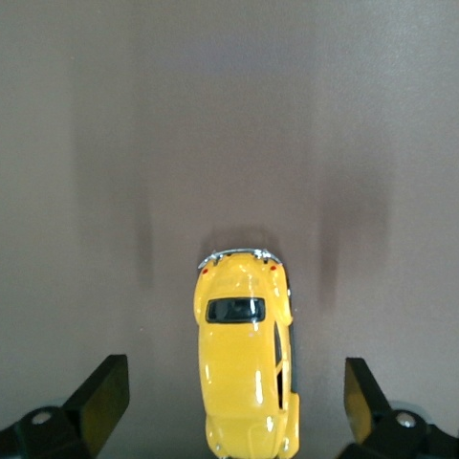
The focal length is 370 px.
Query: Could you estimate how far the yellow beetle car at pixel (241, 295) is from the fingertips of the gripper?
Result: 31 millimetres
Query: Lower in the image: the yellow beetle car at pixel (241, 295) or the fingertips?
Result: the fingertips
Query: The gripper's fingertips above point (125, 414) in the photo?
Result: yes
